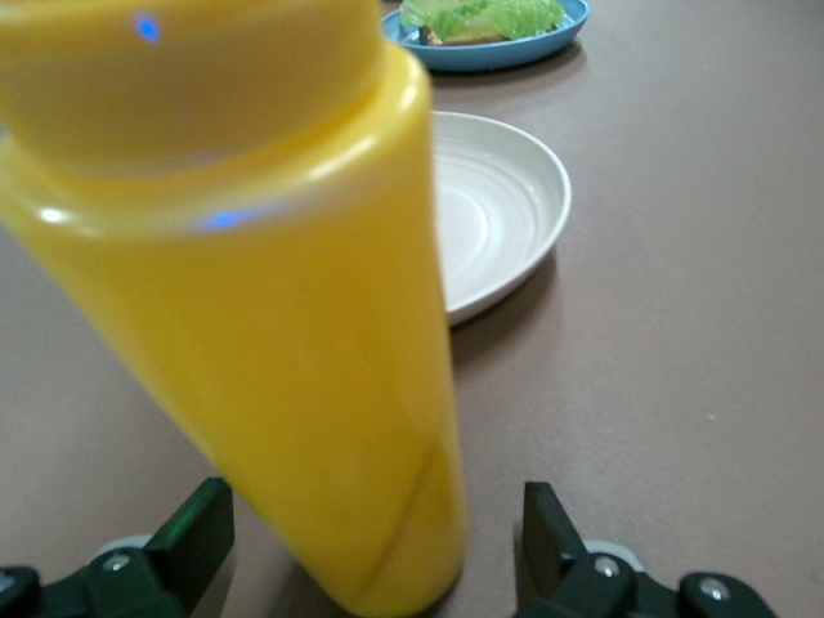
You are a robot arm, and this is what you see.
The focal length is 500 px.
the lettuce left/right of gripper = right
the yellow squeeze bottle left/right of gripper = left
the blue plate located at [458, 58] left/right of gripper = right
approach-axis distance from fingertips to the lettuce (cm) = 31.0
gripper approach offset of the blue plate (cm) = 27.1
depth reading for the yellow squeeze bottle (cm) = 6.8
